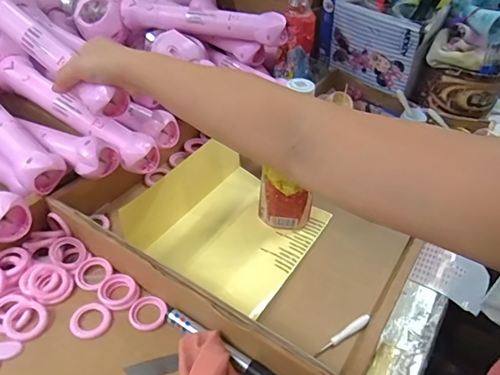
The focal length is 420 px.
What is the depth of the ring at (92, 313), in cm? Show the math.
Edges: (69, 321), (112, 321)
Real size ≈ 4.2 cm
Apparent size = 112 - 69 = 43 px
Depth = focal length · real size / apparent size = 420 · 4.2 / 43 = 41.0 cm
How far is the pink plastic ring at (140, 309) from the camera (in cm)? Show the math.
Edges: (128, 313), (168, 313)
Real size ≈ 4.1 cm
Apparent size = 168 - 128 = 40 px
Depth = focal length · real size / apparent size = 420 · 4.1 / 40 = 43.0 cm
